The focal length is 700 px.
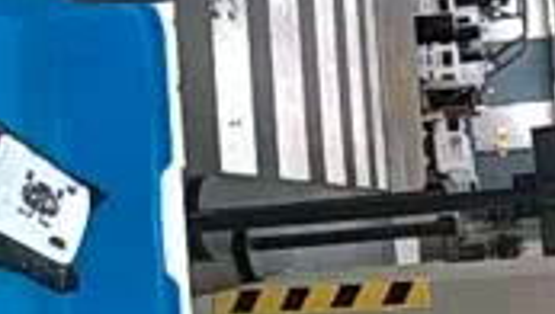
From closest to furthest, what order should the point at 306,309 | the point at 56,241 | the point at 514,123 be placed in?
the point at 56,241 → the point at 306,309 → the point at 514,123

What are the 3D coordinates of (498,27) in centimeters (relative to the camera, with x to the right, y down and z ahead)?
(241.8, -144.1, 741.9)

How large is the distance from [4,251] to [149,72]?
0.573 feet

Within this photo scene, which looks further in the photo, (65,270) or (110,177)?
(110,177)

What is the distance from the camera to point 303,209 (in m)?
1.788

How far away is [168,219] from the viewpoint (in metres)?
0.694

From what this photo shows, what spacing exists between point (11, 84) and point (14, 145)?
8.6 cm

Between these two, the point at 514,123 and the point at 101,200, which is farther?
the point at 514,123

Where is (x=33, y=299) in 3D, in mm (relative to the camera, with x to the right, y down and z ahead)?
(-159, 97, 508)

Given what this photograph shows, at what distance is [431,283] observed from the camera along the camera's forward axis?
2.408m

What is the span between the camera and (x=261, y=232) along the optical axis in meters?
3.203

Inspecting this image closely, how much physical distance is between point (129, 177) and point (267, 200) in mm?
2817

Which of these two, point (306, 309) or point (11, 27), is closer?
point (11, 27)

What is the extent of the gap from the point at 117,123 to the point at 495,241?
7.645 meters

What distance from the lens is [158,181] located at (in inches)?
21.21

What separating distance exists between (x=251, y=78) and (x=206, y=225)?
1.468 meters

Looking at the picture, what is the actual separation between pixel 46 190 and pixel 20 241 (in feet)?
0.115

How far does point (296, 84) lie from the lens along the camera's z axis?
388.2 cm

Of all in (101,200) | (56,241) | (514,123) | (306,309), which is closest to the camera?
(56,241)

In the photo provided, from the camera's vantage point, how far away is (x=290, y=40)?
387.2cm

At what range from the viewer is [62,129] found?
54.2cm

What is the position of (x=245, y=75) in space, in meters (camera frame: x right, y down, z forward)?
(-0.123, -0.354, 3.158)

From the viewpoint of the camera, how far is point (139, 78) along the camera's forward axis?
1.778 ft
